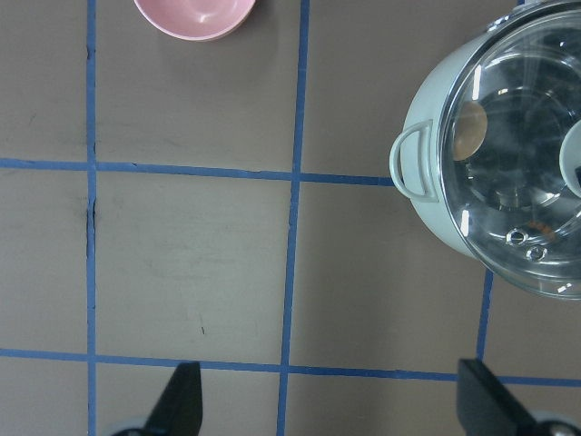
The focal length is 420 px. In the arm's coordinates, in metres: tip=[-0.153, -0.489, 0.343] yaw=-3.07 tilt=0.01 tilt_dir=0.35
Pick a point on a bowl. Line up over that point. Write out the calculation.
Bowl: pixel (191, 20)
Spot straight below the gripper: (307, 236)
Offset right in the picture ~ -0.126 m
Offset up in the picture ~ 0.242 m
Picture right, in the arm's axes = (cos(yaw), sin(yaw)) = (cos(-3.07), sin(-3.07)) = (-0.997, -0.072)
Picture up, in the arm's axes = (-sin(yaw), cos(yaw)) = (0.072, -0.997)
Move = offset right * picture right + offset up * picture up = -0.126 * (-0.997, -0.072) + 0.242 * (0.072, -0.997) = (0.143, -0.232) m
Goal = tip + move = (-0.153, -0.489) + (0.143, -0.232) = (-0.010, -0.721) m
Length of the move = sqrt(0.143**2 + (-0.232)**2) = 0.273 m
Already lined up (within 0.02 m)? 0.273 >= 0.02, so no
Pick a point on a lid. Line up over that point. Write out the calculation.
Lid: pixel (509, 158)
Spot straight below the gripper: (307, 236)
Offset right in the picture ~ 0.216 m
Offset up in the picture ~ 0.089 m
Picture right, in the arm's axes = (cos(yaw), sin(yaw)) = (cos(-3.07), sin(-3.07)) = (-0.997, -0.072)
Picture up, in the arm's axes = (-sin(yaw), cos(yaw)) = (0.072, -0.997)
Move = offset right * picture right + offset up * picture up = 0.216 * (-0.997, -0.072) + 0.089 * (0.072, -0.997) = (-0.209, -0.104) m
Goal = tip + move = (-0.153, -0.489) + (-0.209, -0.104) = (-0.362, -0.593) m
Length of the move = sqrt((-0.209)**2 + (-0.104)**2) = 0.233 m
Already lined up (within 0.02 m)? 0.233 >= 0.02, so no
